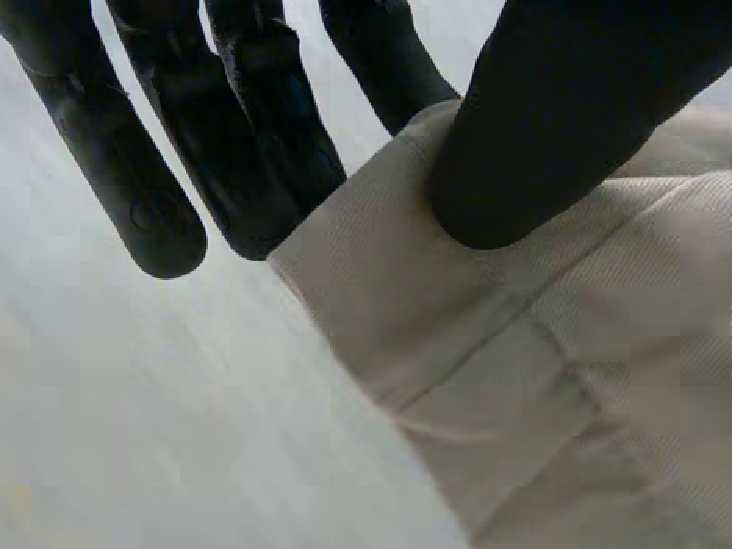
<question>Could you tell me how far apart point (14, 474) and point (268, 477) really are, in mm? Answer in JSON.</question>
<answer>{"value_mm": 216}</answer>
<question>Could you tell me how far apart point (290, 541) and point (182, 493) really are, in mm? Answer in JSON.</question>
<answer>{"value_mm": 98}</answer>
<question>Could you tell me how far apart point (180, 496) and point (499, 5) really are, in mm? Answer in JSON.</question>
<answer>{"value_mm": 655}</answer>
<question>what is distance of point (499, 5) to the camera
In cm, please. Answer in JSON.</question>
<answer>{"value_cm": 75.5}</answer>
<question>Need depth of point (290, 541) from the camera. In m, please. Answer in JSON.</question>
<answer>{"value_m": 0.495}</answer>
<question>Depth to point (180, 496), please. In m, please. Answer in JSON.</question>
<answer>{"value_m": 0.505}</answer>
